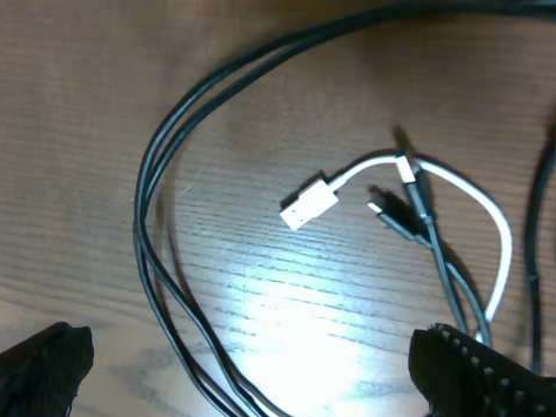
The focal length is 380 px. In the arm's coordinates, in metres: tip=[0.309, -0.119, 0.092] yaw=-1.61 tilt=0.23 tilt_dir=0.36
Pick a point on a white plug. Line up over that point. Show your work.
White plug: at (316, 199)
Spot straight below the gripper: (270, 230)
Error right in the picture ≈ 0.022 m
Error up in the picture ≈ 0.017 m
Picture right, in the arm's axes = (cos(yaw), sin(yaw)) = (cos(-1.61), sin(-1.61)) = (-0.039, -0.999)
Picture up, in the arm's axes = (-sin(yaw), cos(yaw)) = (0.999, -0.039)
Move = error right · picture right + error up · picture up = 0.022 · (-0.039, -0.999) + 0.017 · (0.999, -0.039) = (0.016, -0.023) m
Target = tip + move = (0.309, -0.119) + (0.016, -0.023) = (0.325, -0.142) m
Length of the move = √(0.016² + (-0.023)²) = 0.028 m
Lined up before the move (within 0.02 m)? 0.028 ≥ 0.02, so no
